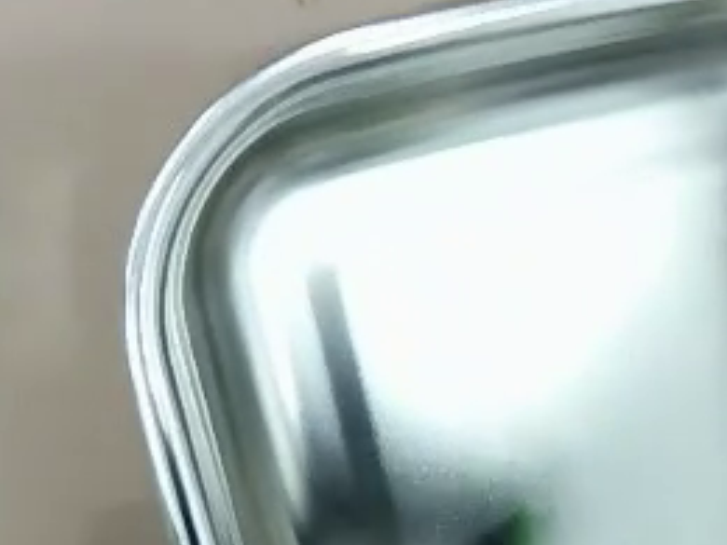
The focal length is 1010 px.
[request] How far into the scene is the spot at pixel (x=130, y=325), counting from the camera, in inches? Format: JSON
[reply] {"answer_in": 5.9}
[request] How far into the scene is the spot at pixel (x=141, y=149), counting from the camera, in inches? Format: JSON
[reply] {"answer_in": 6.1}
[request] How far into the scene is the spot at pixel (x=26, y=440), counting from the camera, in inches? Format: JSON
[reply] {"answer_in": 6.1}
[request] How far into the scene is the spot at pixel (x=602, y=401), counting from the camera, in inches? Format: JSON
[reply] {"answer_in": 6.6}
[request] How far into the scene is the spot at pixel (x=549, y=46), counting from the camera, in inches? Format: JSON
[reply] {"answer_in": 6.0}
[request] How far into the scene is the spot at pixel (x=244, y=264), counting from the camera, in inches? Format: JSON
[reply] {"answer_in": 6.2}
